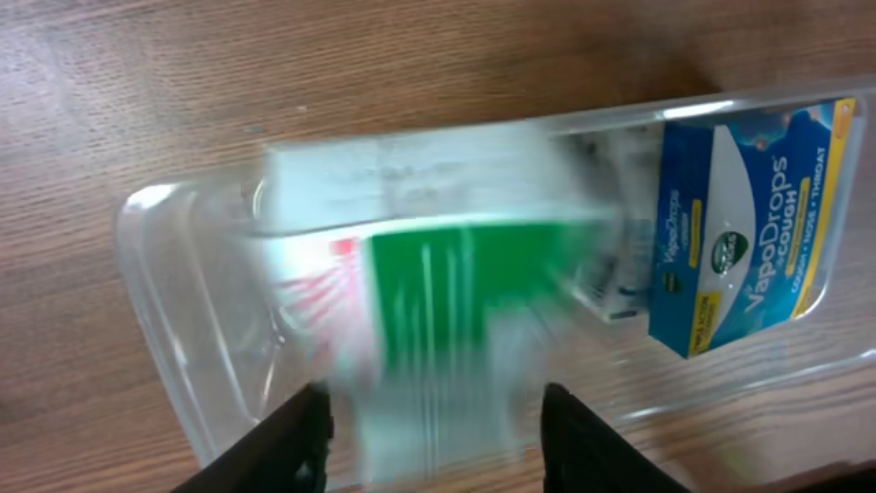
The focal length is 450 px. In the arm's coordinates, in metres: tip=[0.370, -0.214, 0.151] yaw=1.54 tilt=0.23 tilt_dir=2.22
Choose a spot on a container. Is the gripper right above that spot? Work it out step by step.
Container: pixel (236, 363)
Going straight down, the gripper lands at: (387, 219)
Error right in the picture: about -0.090 m
Error up in the picture: about -0.085 m
Picture right, in the arm's axes = (cos(yaw), sin(yaw)) = (cos(1.54), sin(1.54)) = (0.031, 1.000)
Picture up, in the arm's axes = (-sin(yaw), cos(yaw)) = (-1.000, 0.031)
Move = error right * picture right + error up * picture up = -0.090 * (0.031, 1.000) + (-0.085) * (-1.000, 0.031) = (0.082, -0.093) m
New position = tip + move = (0.370, -0.214) + (0.082, -0.093) = (0.452, -0.307) m
Length of the move = sqrt(0.082^2 + (-0.093)^2) = 0.124 m
Lined up (within 0.02 m)? 0.124 >= 0.02, so no
